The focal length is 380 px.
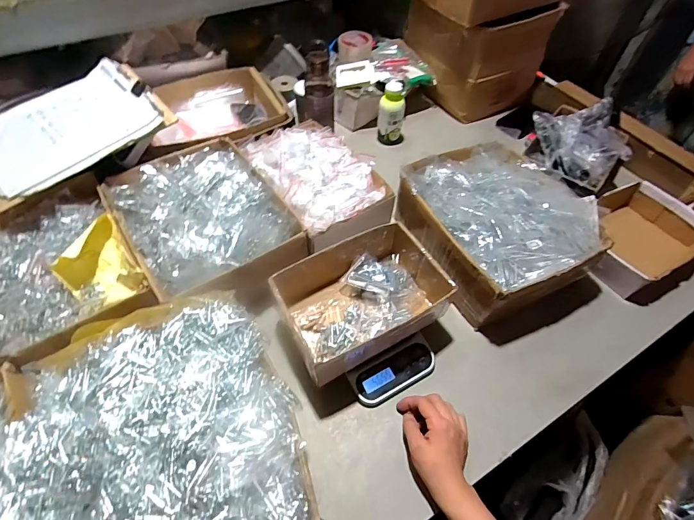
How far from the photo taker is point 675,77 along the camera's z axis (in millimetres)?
1225

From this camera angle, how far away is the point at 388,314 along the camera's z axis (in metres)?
0.60

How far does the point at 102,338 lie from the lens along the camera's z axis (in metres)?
0.50

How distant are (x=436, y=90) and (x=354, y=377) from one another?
791 millimetres

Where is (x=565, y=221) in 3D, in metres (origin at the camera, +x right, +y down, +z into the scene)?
(0.374, -0.066, 0.641)

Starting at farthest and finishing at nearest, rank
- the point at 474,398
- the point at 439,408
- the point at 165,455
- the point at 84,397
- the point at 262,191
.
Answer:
1. the point at 262,191
2. the point at 474,398
3. the point at 439,408
4. the point at 84,397
5. the point at 165,455

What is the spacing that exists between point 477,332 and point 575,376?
16.5cm

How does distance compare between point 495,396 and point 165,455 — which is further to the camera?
point 495,396

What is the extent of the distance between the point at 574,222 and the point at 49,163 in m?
0.90

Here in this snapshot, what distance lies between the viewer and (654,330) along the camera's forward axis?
673mm

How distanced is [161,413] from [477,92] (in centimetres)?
92.2

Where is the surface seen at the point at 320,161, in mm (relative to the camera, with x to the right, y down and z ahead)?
(-51, -191, 727)

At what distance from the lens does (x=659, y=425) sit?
0.82 metres

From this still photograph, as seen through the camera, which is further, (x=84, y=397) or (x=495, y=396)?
(x=495, y=396)

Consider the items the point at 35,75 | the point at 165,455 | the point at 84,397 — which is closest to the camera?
the point at 165,455

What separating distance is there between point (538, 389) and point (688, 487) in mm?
216

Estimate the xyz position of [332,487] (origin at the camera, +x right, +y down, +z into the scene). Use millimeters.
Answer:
(-20, 323, 534)

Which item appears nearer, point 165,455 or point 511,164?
point 165,455

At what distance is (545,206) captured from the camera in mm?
629

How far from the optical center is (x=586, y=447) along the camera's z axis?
0.81 meters

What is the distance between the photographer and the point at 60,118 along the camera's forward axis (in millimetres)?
691

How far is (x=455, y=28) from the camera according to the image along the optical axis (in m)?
0.90

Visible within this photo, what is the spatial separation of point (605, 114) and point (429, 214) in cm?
51.1
